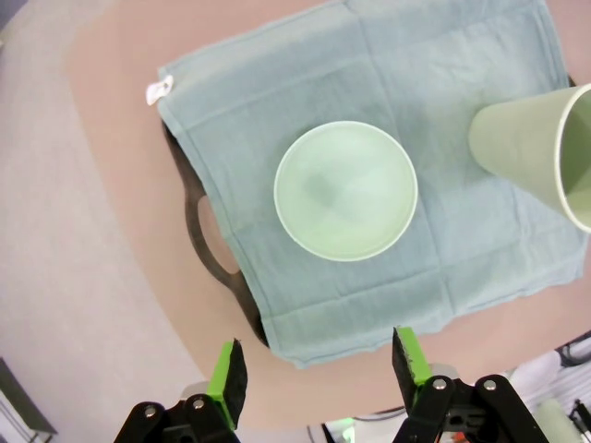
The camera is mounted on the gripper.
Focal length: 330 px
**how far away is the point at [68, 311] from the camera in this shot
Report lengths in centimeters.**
158.8 cm, roughly.

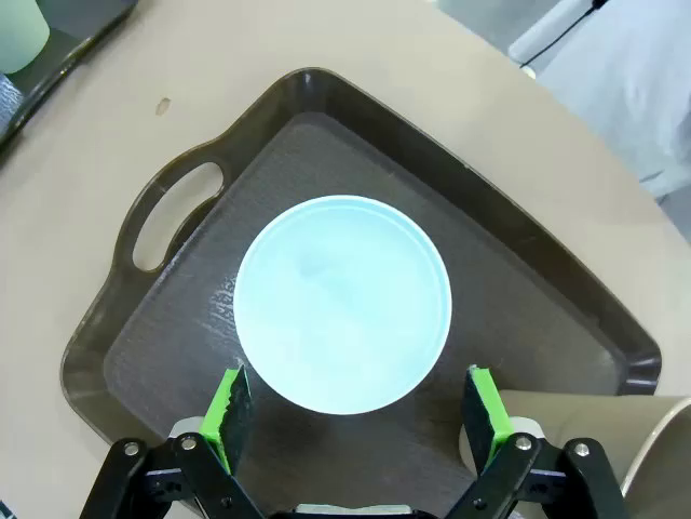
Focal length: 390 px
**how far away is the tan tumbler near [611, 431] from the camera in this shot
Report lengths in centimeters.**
11.5 cm, roughly.

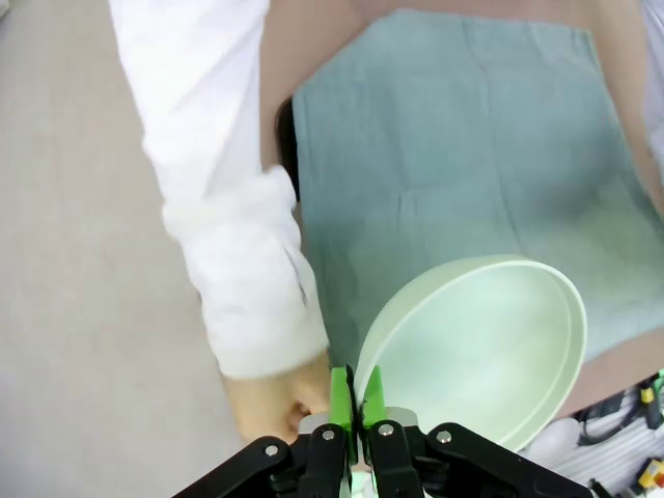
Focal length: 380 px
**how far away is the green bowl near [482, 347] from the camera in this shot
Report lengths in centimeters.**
16.6 cm, roughly.

